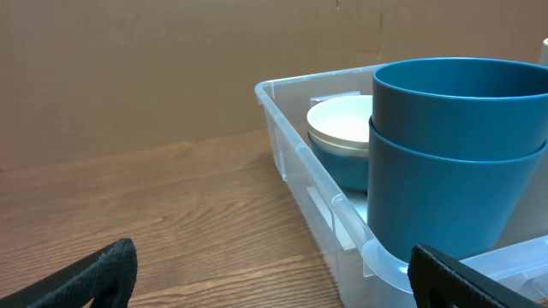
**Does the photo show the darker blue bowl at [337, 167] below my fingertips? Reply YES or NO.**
NO

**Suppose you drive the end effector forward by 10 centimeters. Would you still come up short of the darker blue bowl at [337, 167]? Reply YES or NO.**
YES

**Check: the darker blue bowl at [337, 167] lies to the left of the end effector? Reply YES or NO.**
NO

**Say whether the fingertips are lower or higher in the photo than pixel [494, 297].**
higher

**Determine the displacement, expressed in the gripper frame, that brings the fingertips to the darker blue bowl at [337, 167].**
right 8.1 centimeters, then down 10.0 centimeters, then forward 24.5 centimeters

